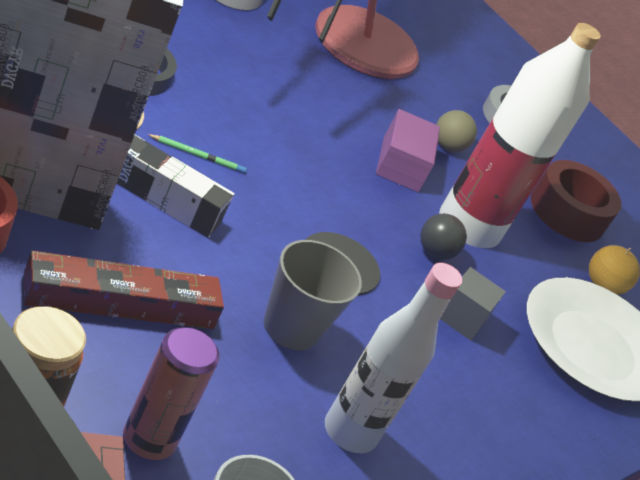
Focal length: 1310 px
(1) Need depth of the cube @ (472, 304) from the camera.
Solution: The cube @ (472, 304) is at a depth of 150 cm.
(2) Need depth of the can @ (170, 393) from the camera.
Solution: The can @ (170, 393) is at a depth of 116 cm.
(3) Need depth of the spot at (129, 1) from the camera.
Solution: The spot at (129, 1) is at a depth of 123 cm.
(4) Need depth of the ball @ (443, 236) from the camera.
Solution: The ball @ (443, 236) is at a depth of 157 cm.
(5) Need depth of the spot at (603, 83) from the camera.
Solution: The spot at (603, 83) is at a depth of 365 cm.
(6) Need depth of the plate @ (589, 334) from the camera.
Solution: The plate @ (589, 334) is at a depth of 161 cm.
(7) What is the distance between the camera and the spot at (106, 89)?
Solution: The photo places the spot at (106, 89) at a depth of 130 cm.
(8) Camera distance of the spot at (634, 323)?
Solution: The distance from the camera to the spot at (634, 323) comes out to 165 cm.
